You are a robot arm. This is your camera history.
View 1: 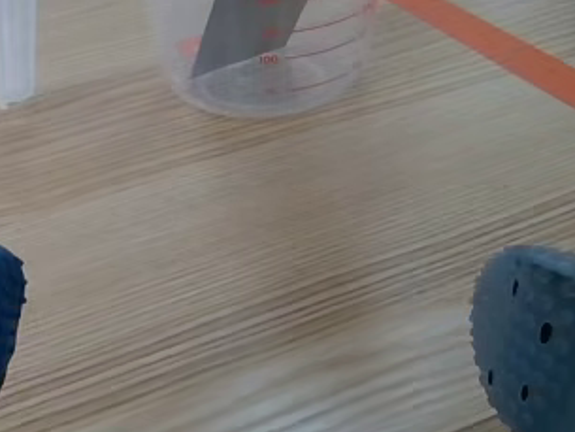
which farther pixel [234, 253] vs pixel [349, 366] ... pixel [234, 253]
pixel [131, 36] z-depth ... 33.1 centimetres
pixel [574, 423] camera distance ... 10.8 centimetres
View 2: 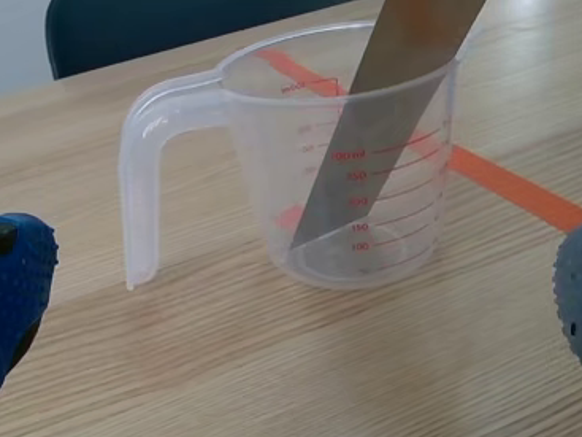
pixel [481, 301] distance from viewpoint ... 24.1 centimetres
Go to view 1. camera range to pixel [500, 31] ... 32.0 centimetres
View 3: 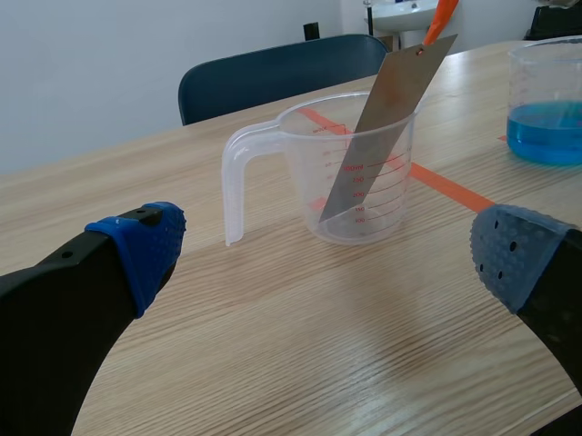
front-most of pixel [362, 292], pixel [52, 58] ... pixel [362, 292]
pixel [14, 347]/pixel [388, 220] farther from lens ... pixel [388, 220]
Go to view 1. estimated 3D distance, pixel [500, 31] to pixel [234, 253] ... 17.1 centimetres
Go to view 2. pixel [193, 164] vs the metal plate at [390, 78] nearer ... the metal plate at [390, 78]
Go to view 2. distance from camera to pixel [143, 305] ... 26.6 centimetres
